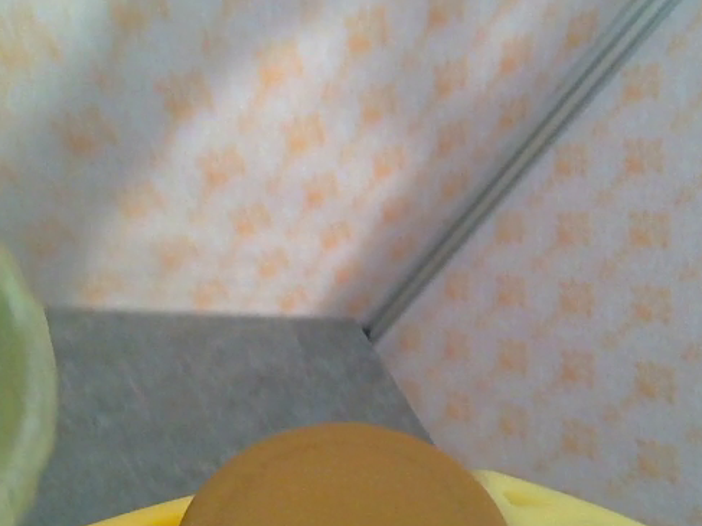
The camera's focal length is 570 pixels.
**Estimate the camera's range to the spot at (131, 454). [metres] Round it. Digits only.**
0.54

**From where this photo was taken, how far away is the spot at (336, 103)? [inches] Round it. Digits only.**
24

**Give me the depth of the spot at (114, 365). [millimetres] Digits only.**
603

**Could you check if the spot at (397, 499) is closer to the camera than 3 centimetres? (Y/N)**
N

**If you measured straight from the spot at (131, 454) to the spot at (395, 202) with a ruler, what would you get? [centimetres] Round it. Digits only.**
46

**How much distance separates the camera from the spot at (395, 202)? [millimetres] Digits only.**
792

